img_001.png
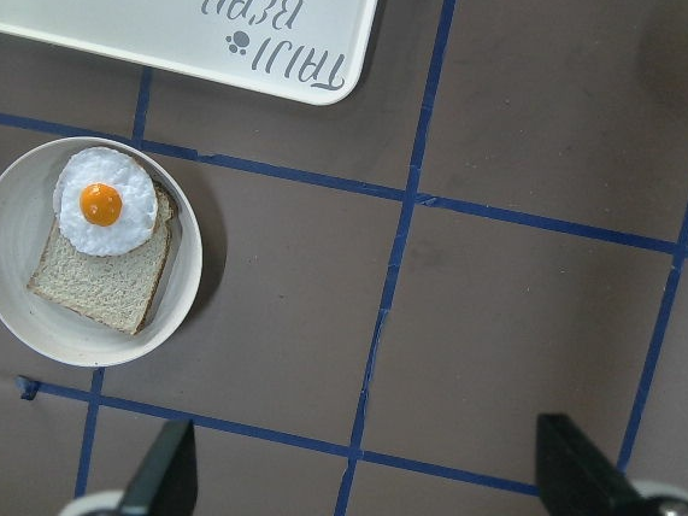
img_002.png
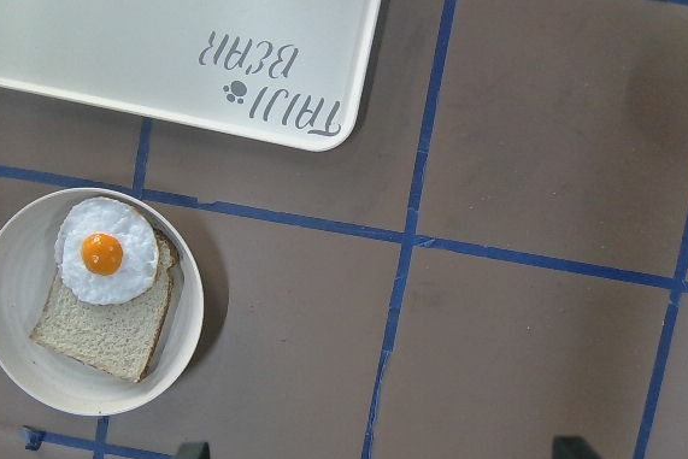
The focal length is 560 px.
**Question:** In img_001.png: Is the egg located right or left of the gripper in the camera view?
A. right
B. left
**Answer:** B

